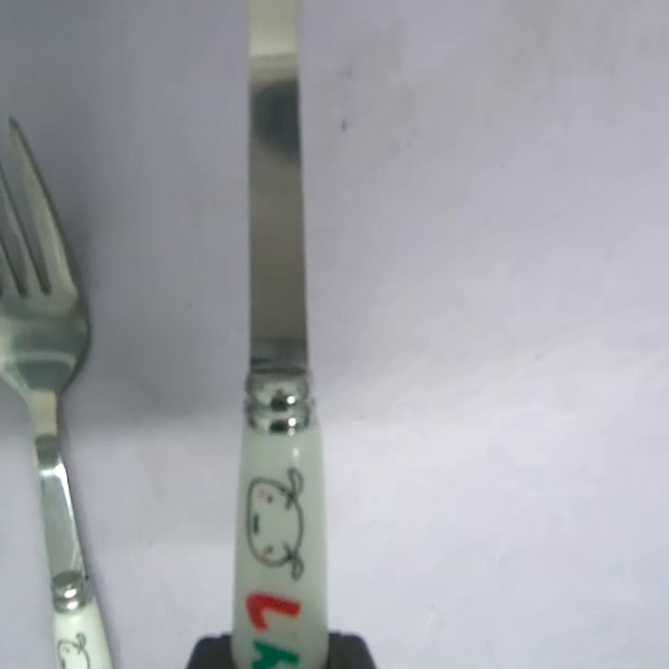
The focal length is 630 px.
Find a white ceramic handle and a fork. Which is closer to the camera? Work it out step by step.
White ceramic handle: pixel (281, 539), depth ≈ 7.7 cm
Fork: pixel (27, 303), depth ≈ 12.7 cm
Compare the depths: 7.7 < 12.7
Closer: white ceramic handle
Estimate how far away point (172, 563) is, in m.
0.148
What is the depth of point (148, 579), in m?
0.149
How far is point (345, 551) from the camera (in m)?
0.151
